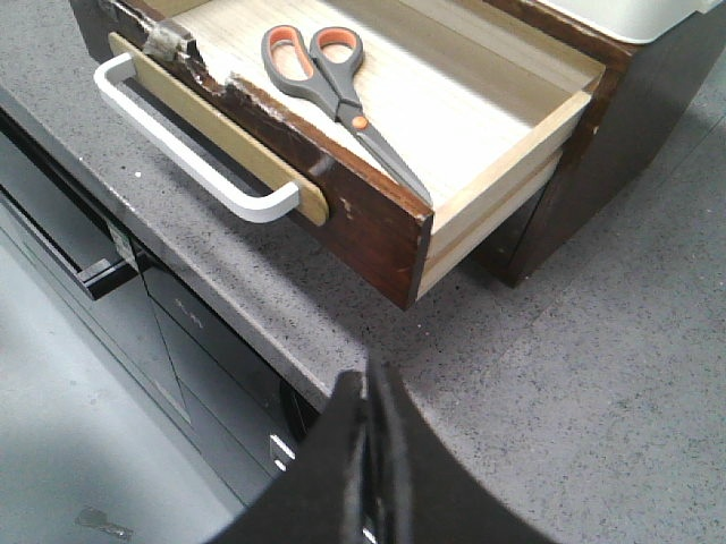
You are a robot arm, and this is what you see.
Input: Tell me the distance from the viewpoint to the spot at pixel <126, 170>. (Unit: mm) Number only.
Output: 494
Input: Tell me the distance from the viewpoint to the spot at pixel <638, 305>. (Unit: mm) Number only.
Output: 454
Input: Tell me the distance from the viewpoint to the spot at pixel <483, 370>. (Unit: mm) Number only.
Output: 403
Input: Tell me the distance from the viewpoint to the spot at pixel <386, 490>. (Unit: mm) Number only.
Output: 77
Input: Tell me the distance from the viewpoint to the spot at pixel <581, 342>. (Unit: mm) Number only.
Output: 425
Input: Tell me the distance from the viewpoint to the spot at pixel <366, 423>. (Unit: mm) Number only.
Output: 91
